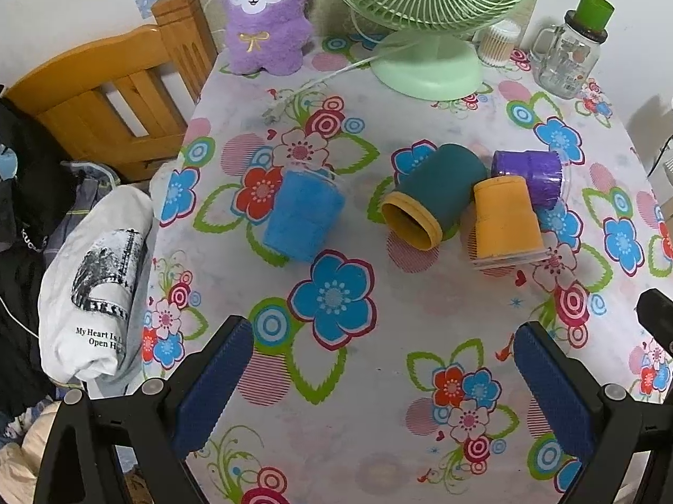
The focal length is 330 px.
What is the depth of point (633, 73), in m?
0.533
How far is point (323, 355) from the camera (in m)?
0.284
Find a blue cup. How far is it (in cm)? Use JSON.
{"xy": [309, 203], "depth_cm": 28.8}
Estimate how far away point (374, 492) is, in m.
0.227
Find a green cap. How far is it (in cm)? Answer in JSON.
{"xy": [594, 12], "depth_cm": 30.8}
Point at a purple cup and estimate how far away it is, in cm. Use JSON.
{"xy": [541, 169], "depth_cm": 30.7}
